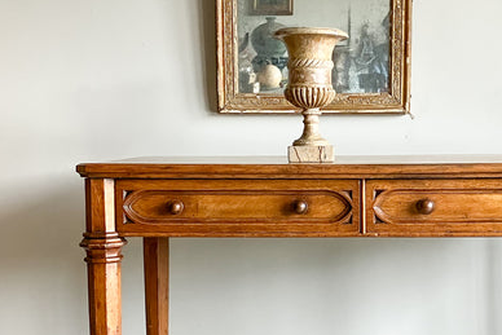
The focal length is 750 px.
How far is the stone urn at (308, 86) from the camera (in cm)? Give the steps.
Edge pixels: (308, 27), (308, 163)
Physical size ~ 39.5 cm
Size in the image = 163 - 27 = 136 px
Depth = focal length * physical size / size in the image = 750 * 39.5 / 136 = 217.8 cm
